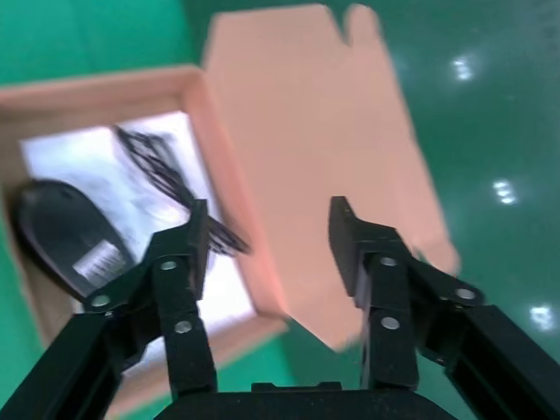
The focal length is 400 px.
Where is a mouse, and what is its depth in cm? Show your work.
Position in the image: (68, 238)
Edge pixels: (37, 263), (98, 209)
Size in pixels = √((98 - 37)² + (263 - 209)²) = 81 px
Actual size ≈ 6.1 cm
Depth = focal length · actual size / size in pixels = 400 · 6.1 / 81 = 30.1 cm
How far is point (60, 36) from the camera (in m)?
0.37
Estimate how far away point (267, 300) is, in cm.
41.2
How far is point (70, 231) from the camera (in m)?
0.31
